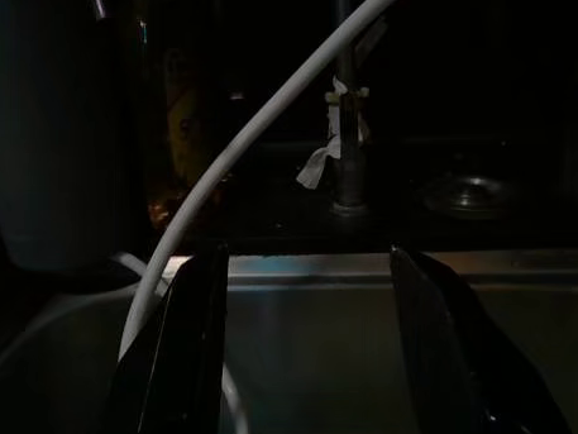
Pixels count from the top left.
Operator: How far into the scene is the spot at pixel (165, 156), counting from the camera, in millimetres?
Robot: approx. 420 millimetres
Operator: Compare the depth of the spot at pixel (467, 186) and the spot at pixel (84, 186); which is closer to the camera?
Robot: the spot at pixel (84, 186)
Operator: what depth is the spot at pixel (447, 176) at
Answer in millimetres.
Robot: approx. 468 millimetres
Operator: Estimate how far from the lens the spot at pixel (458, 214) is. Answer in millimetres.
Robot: approx. 434 millimetres
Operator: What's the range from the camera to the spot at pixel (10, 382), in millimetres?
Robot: approx. 365 millimetres
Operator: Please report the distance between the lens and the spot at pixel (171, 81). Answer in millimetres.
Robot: approx. 399 millimetres
